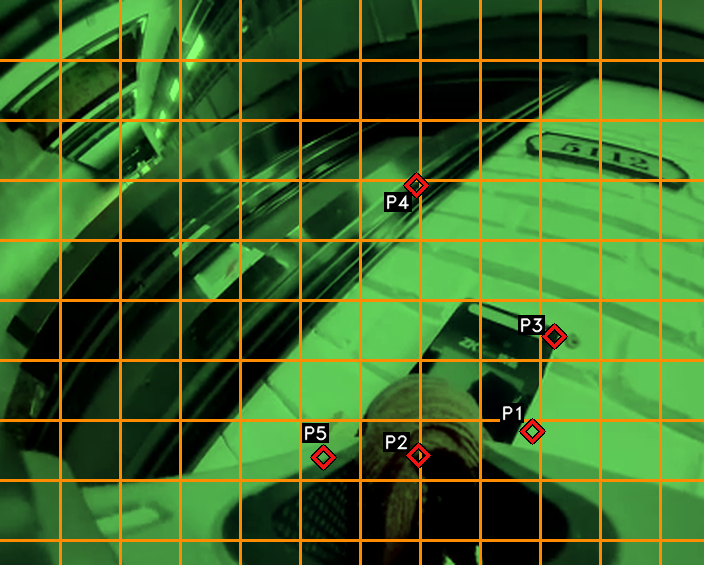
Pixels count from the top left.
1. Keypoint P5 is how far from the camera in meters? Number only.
0.083
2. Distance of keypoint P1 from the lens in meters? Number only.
0.113
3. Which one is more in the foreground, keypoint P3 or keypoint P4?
keypoint P3
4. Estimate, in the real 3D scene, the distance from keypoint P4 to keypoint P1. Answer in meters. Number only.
0.281
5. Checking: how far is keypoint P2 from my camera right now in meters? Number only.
0.068
